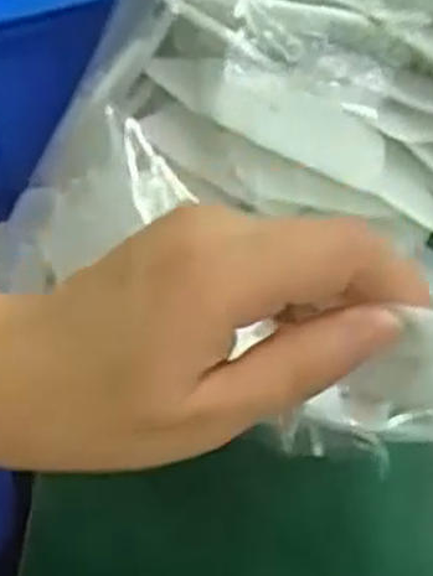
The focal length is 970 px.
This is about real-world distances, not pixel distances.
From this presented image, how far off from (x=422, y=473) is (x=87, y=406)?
0.414ft

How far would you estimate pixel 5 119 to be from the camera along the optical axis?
528mm

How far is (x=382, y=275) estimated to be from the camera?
25.1cm

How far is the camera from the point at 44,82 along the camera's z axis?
51.1cm

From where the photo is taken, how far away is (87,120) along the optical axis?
0.375 meters

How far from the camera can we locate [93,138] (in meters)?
0.371

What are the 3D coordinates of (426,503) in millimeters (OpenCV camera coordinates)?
(69, 71, 311)

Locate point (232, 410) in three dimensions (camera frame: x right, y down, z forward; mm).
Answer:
(4, 32, 249)

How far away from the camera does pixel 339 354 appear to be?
0.252m

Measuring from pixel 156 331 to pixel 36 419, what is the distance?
0.133 feet

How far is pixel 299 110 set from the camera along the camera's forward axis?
1.206 ft

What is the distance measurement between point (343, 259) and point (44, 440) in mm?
90

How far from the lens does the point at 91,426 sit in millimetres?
245

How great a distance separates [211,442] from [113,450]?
0.025 metres

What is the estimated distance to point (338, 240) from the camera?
9.74 inches

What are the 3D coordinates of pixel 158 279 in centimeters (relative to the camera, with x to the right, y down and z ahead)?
(-1.4, -0.2, 24.7)
